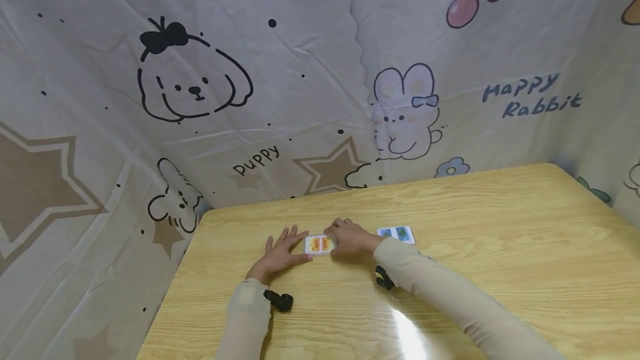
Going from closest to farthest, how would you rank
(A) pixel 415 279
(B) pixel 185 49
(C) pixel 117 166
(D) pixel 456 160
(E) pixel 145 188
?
(A) pixel 415 279
(B) pixel 185 49
(C) pixel 117 166
(E) pixel 145 188
(D) pixel 456 160

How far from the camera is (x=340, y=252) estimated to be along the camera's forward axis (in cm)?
52.3

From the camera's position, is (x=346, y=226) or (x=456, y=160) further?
(x=456, y=160)

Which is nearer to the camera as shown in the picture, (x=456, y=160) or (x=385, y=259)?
(x=385, y=259)

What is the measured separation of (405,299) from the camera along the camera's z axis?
1.525ft

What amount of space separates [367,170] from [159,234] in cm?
54.6

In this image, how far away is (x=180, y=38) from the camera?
431 mm

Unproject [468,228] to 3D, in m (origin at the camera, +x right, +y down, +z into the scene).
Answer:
(0.330, 0.118, 0.549)

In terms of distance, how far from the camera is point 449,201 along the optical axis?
0.615m

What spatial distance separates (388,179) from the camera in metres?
0.687

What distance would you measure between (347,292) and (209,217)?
1.582 feet

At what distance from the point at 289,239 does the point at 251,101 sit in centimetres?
35.9

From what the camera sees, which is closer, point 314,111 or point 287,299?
point 287,299

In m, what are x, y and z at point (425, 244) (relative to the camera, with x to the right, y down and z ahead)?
(0.230, 0.157, 0.541)

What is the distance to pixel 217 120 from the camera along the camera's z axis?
0.543m

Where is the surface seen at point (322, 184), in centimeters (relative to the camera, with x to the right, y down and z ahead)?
(0.7, 1.2, 69.5)

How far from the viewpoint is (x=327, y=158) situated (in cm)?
62.8

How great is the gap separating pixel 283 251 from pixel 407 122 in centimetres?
42.6

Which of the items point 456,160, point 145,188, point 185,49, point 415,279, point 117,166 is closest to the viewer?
point 415,279

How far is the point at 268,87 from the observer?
495mm

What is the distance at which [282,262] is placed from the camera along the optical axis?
0.530 metres

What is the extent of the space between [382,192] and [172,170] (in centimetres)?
57.9

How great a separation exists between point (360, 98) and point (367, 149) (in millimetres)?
143
